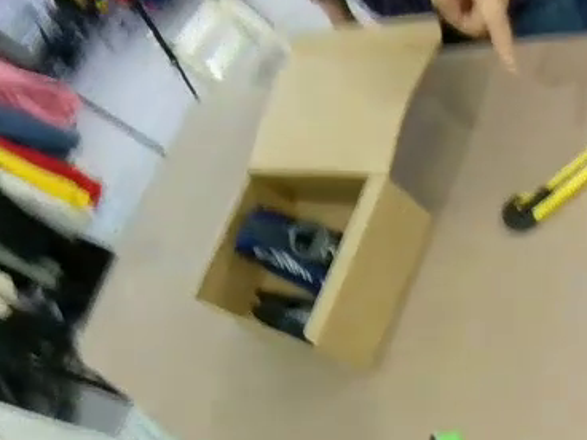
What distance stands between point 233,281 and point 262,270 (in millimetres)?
43

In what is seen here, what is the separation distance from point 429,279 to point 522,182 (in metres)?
0.136

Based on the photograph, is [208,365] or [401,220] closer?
[401,220]

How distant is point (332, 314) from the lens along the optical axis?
0.526 m

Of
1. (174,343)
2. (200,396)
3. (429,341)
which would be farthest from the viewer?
(174,343)

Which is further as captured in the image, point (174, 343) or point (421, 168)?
point (174, 343)

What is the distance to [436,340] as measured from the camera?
0.531 meters

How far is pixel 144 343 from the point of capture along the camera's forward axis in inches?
35.24

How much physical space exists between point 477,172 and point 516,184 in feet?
0.170

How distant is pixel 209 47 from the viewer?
2.903 meters

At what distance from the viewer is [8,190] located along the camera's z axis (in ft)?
6.128

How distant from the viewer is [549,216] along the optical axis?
0.505 meters

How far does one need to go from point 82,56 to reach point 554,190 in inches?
268.53

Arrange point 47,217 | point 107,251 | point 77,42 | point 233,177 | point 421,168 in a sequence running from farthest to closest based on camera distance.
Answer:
1. point 77,42
2. point 107,251
3. point 47,217
4. point 233,177
5. point 421,168

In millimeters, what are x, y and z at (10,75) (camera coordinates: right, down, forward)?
(-1045, -565, 1942)

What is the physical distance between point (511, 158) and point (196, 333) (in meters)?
0.490

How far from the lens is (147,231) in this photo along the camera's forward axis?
1.062 metres

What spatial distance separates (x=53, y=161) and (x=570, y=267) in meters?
1.889

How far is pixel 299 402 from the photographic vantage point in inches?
24.14

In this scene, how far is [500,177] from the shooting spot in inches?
22.27

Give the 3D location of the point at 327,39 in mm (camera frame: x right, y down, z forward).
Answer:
(46, -236, 726)

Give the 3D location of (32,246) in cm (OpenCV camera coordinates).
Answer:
(-95.3, 8.1, 196.5)

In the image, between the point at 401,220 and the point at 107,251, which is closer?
the point at 401,220
